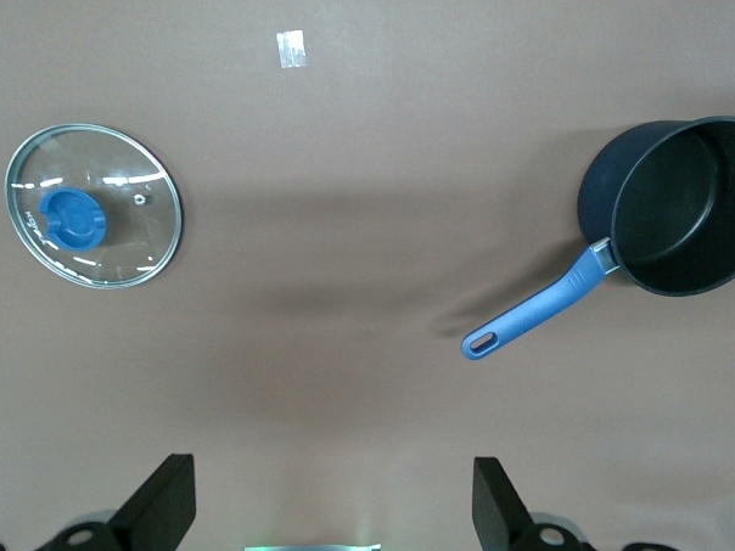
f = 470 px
Q1. Between the point at x=397, y=330 and the point at x=112, y=374, how far is it? Report lengths in cm.
A1. About 34.1 cm.

Q2. Check whether the point at x=512, y=451 lies at a greater depth than the point at x=402, y=271. Answer yes or no.
A2. Yes.

Q3. Camera-to-point at x=397, y=330 range? Report lengths in cm.
A3. About 55.4 cm.

Q4. Distance of the point at x=512, y=451 relative to the point at x=551, y=245? Report lengths in cm.
A4. About 28.7 cm.

